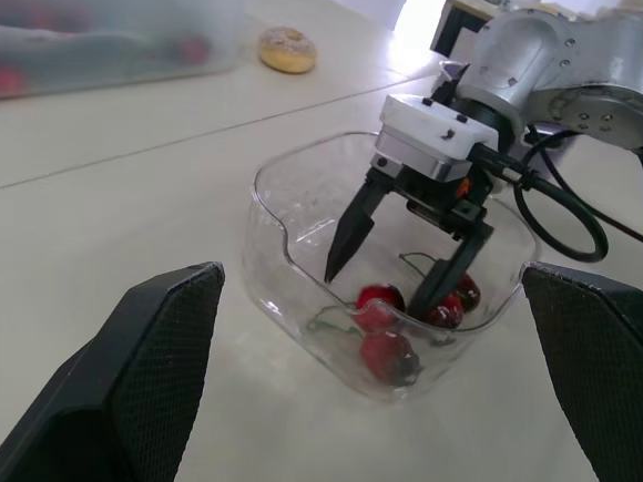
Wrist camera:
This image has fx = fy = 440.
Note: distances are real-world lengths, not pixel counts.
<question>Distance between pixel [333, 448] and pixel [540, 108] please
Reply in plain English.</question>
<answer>Around 22.0 centimeters, point to point.</answer>
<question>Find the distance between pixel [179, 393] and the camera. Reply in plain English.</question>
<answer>I'd estimate 7.4 centimeters.</answer>
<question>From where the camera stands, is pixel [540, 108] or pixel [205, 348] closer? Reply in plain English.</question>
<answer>Pixel [205, 348] sits closer.</answer>
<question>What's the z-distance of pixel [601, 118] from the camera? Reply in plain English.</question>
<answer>Roughly 24.1 centimeters.</answer>
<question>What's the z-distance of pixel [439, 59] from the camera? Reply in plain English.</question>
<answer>Close to 79.2 centimeters.</answer>
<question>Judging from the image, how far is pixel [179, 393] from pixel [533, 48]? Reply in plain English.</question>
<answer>It comes to 25.7 centimeters.</answer>
